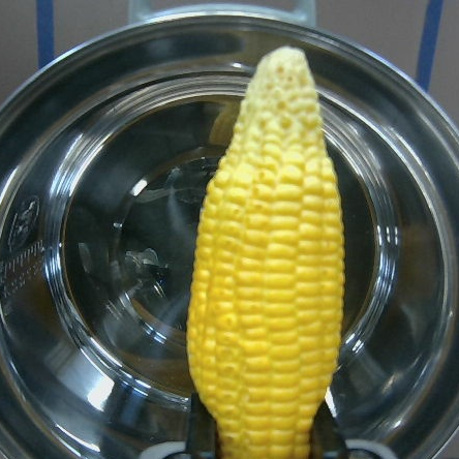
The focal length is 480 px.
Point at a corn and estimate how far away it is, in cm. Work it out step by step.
Pixel: (269, 300)
Endpoints: (193, 267), (343, 276)
Apparent size = sqrt((343 - 193)^2 + (276 - 267)^2) = 150 px
Real size: about 4.4 cm
Distance = focal length * real size / apparent size = 480 * 4.4 / 150 = 14.1 cm
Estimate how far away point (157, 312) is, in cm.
30.1
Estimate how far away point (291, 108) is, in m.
0.13
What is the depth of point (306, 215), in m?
0.13
